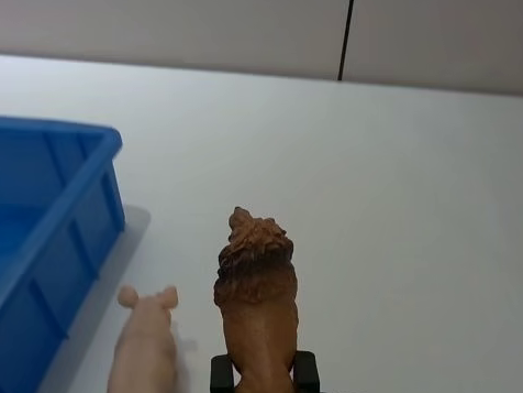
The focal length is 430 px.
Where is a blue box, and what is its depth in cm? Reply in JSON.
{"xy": [12, 209], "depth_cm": 32.6}
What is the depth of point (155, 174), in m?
0.365
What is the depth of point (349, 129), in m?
0.415
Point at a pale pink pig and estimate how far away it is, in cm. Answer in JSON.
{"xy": [144, 374], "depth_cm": 18.7}
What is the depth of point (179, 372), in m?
0.239
